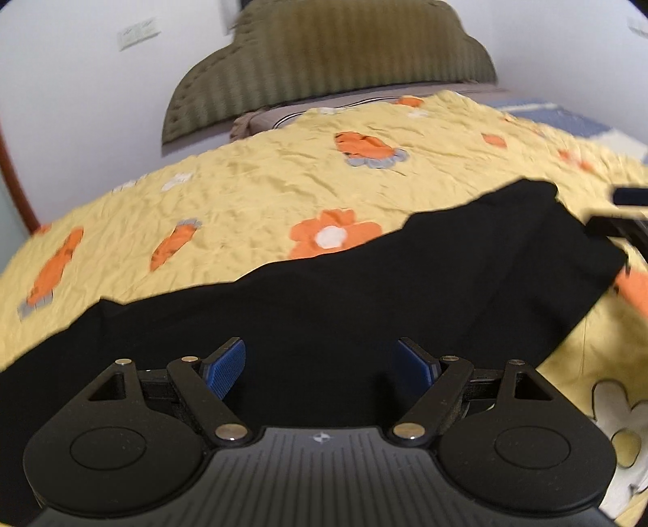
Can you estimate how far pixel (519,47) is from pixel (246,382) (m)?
Approximately 2.317 meters.
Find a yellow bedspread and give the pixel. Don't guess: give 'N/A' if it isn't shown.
(251,194)
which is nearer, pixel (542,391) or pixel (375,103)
Pixel (542,391).
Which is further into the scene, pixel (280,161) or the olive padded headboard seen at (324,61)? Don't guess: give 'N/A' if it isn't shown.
The olive padded headboard seen at (324,61).
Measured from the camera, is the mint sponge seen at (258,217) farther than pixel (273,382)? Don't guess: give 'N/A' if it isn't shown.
N/A
